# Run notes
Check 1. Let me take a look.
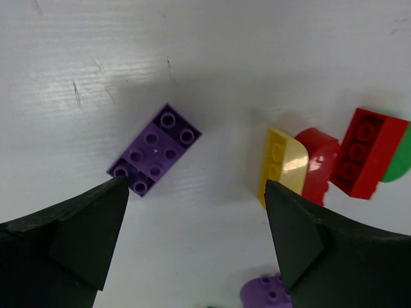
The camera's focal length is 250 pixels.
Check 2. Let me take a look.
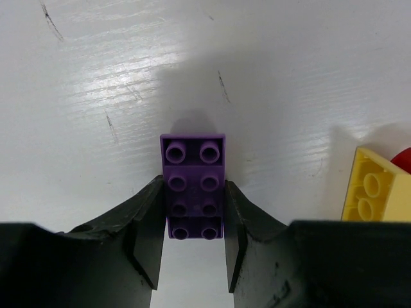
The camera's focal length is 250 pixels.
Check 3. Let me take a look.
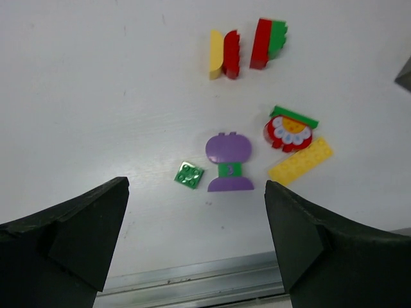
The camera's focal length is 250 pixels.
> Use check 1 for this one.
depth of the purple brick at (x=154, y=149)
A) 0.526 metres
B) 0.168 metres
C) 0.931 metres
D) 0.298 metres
B
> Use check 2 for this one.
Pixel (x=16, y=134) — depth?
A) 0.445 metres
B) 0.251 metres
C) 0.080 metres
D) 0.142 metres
D
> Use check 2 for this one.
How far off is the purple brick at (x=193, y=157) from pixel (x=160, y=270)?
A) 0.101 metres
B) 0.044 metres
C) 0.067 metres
A
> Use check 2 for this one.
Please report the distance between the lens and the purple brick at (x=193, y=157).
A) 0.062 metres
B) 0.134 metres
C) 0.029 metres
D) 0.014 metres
B
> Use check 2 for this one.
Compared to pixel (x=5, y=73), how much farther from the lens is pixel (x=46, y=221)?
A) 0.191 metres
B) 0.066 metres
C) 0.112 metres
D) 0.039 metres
D
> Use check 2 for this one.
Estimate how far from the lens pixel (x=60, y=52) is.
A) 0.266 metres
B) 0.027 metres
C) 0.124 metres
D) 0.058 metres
C
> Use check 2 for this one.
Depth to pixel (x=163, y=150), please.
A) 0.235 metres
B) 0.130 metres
B
